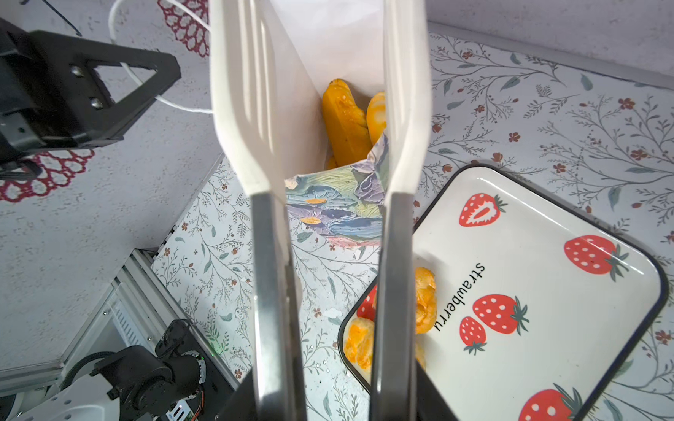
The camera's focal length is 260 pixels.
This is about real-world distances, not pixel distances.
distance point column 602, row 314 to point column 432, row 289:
19.9cm
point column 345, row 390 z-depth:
38.1cm
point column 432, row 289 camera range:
34.6cm
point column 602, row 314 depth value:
31.1cm
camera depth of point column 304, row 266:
45.5cm
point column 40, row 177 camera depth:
42.1cm
